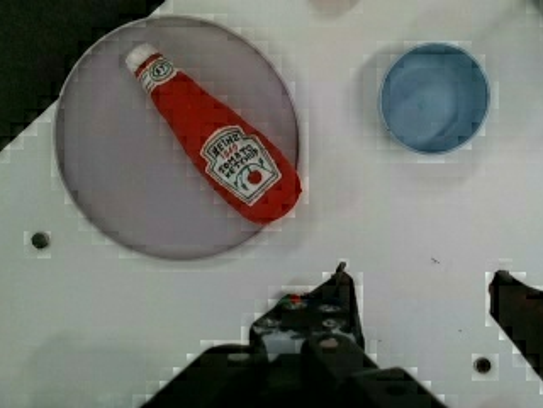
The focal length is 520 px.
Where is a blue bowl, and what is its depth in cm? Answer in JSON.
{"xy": [435, 97], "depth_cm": 55.2}
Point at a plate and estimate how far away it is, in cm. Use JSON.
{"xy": [109, 187], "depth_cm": 55.0}
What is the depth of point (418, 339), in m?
0.552
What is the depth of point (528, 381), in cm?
54.9
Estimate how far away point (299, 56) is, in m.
0.559
